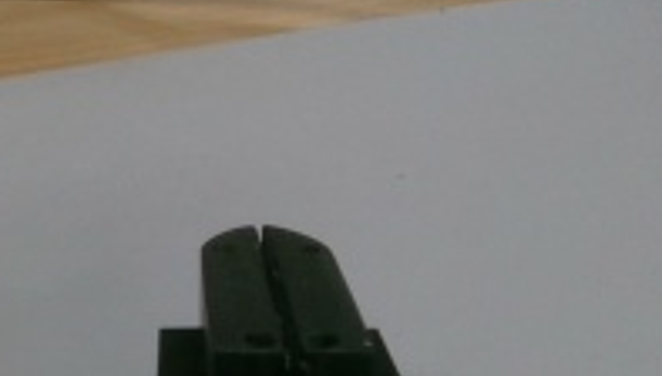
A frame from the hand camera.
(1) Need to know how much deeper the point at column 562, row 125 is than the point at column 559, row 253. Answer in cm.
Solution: 5.1 centimetres
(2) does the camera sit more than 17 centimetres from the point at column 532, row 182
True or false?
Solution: true
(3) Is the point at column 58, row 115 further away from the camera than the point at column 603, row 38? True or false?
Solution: false
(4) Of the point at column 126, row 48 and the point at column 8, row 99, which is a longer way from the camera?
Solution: the point at column 126, row 48
